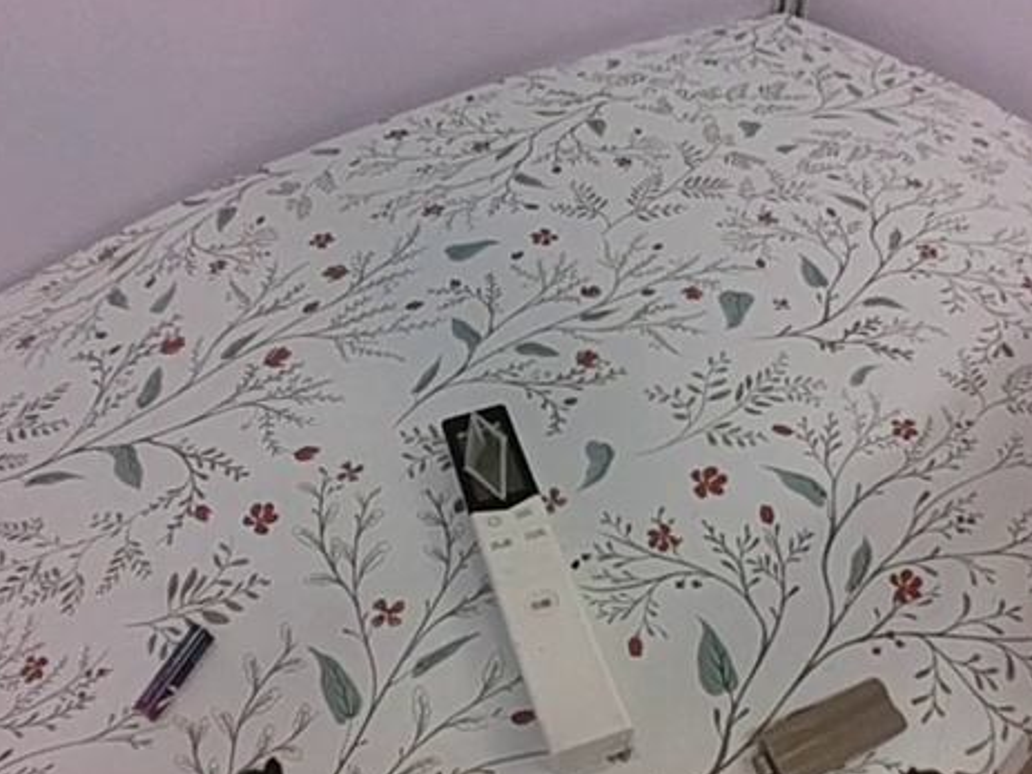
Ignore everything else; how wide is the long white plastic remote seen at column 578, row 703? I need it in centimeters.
about 2.8 centimetres

